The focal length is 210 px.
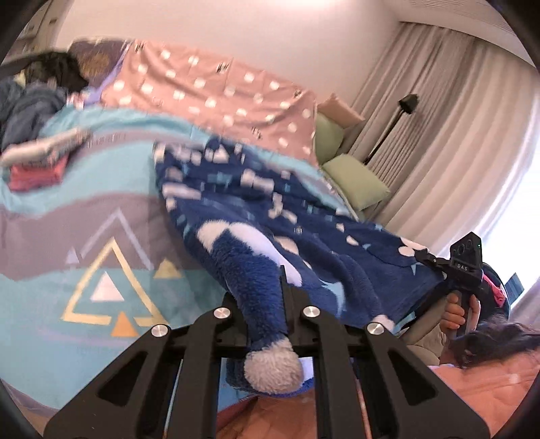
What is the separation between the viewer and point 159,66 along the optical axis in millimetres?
848

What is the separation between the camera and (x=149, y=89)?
2.702 ft

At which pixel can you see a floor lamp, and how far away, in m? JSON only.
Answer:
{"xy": [409, 103], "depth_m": 0.988}

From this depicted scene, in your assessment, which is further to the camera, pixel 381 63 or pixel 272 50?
pixel 381 63

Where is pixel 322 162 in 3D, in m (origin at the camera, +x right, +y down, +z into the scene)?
(0.449, -0.469, 1.621)

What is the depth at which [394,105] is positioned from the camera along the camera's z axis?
1.284 m

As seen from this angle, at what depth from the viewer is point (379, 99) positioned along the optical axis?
140.9 cm

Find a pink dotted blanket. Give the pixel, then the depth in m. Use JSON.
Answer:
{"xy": [216, 91], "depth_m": 1.064}

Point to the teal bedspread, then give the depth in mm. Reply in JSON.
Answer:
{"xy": [101, 287], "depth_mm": 179}

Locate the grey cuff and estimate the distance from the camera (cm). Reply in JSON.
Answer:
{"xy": [273, 371], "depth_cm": 5.9}

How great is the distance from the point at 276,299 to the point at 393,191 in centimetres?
156.3

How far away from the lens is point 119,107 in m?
0.633

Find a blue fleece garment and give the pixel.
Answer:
(257, 189)

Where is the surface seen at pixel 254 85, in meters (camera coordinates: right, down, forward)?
(-0.091, -0.892, 1.177)

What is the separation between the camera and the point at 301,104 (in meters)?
1.356

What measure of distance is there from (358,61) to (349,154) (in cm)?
92.4

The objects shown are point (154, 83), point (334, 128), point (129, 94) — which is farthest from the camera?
point (334, 128)

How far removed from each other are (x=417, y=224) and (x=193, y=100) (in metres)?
1.610

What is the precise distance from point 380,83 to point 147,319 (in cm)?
212.2

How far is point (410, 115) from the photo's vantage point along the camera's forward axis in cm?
113.2

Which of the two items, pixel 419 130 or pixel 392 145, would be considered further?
pixel 392 145

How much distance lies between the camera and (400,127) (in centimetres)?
123.8
